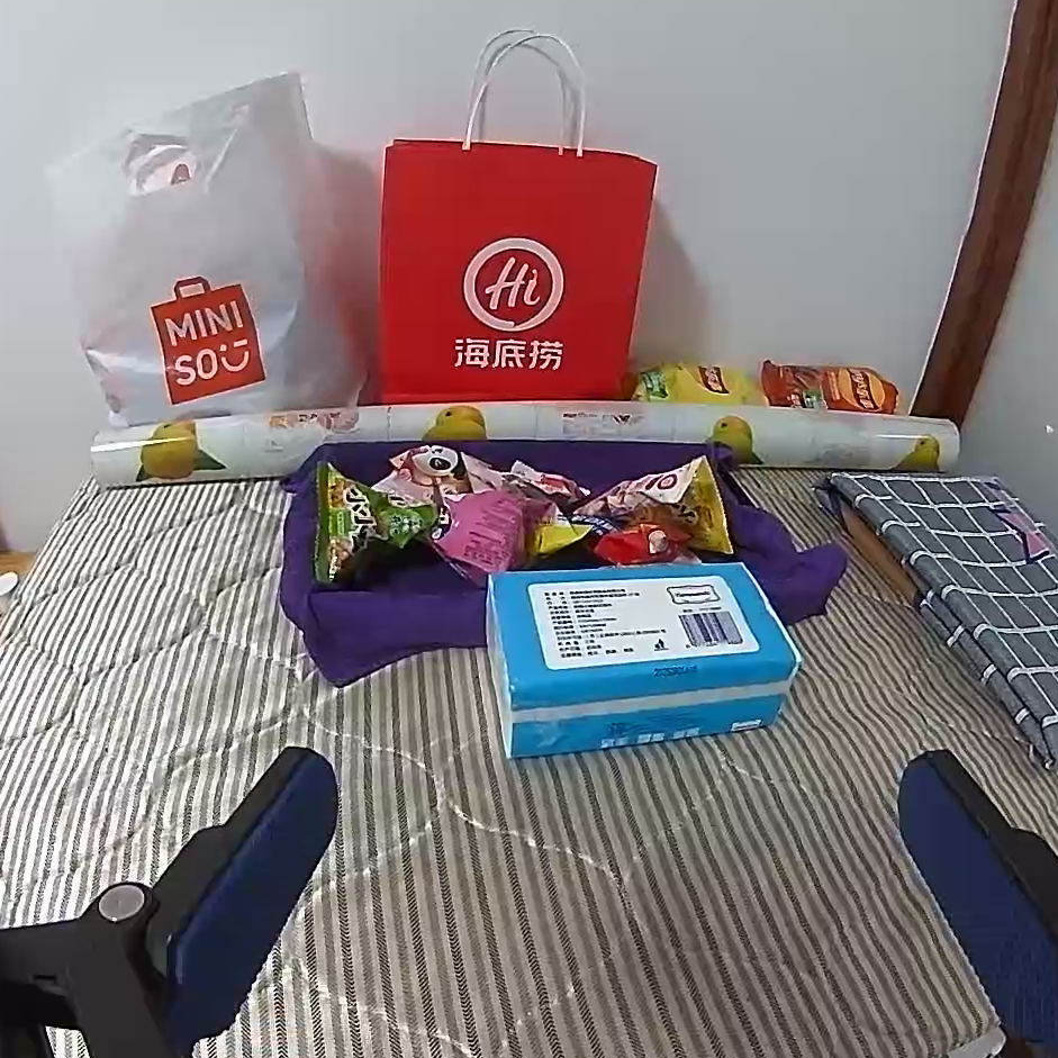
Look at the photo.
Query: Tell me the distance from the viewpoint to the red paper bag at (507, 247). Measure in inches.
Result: 20.7 in
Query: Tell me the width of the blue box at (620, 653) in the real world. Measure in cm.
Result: 9.9 cm
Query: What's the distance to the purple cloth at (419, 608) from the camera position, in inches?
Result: 15.1 in
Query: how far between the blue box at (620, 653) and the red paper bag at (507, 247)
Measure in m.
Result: 0.367 m
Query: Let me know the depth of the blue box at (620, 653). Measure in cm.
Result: 33.9 cm
